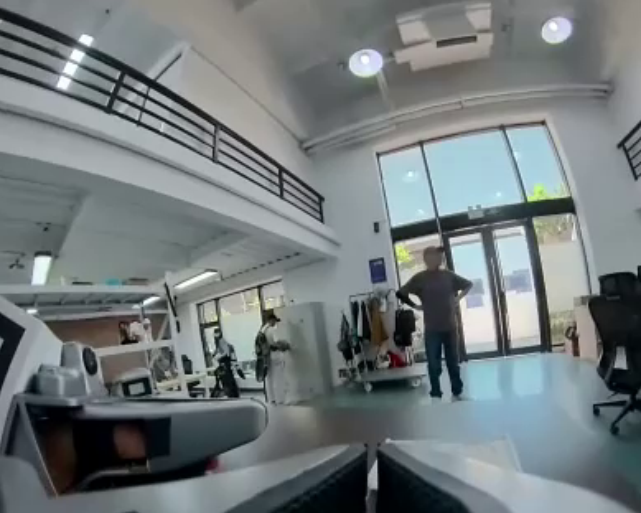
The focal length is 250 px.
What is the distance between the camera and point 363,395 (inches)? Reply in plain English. Seen from the camera, point 363,395 lies at a depth of 132.0 inches.
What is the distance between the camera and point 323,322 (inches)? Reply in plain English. Seen from the camera, point 323,322 lies at a depth of 184.2 inches.
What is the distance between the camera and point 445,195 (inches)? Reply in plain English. Seen from the camera, point 445,195 lies at a depth of 177.2 inches.
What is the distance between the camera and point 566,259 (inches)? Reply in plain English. Seen from the camera, point 566,259 lies at a depth of 128.2 inches.
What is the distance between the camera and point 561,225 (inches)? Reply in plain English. Seen from the camera, point 561,225 lies at a depth of 134.0 inches.
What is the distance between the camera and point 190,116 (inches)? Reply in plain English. Seen from the camera, point 190,116 lies at a depth of 118.8 inches.
